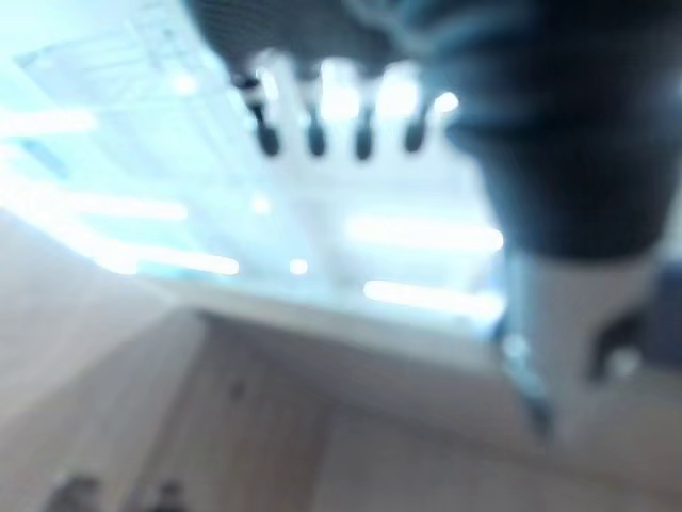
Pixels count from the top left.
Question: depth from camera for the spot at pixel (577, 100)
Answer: The estimated depth of the spot at pixel (577, 100) from the camera is 98 millimetres.

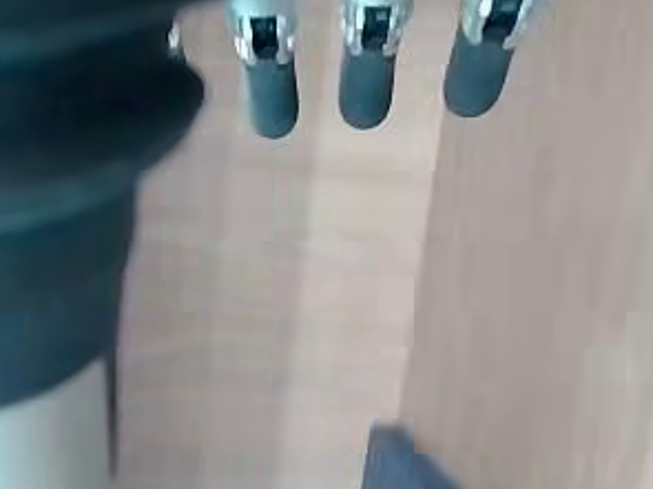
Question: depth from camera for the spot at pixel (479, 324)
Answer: The estimated depth of the spot at pixel (479, 324) from the camera is 450 millimetres.

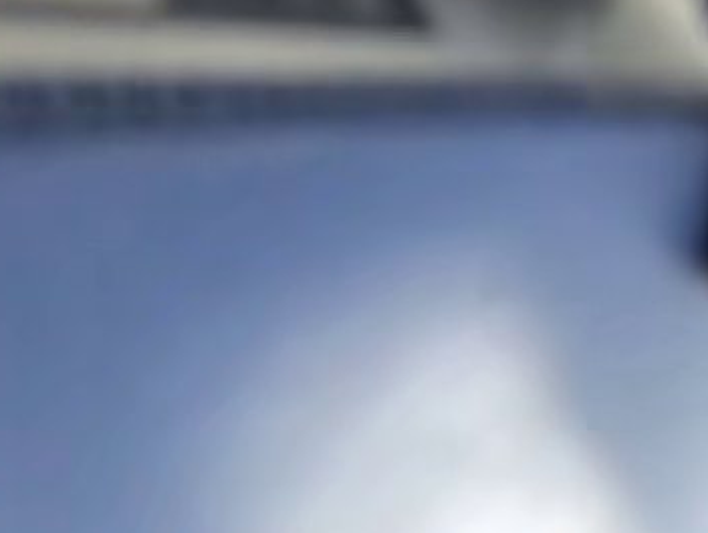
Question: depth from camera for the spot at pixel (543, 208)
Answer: The estimated depth of the spot at pixel (543, 208) from the camera is 71 millimetres.

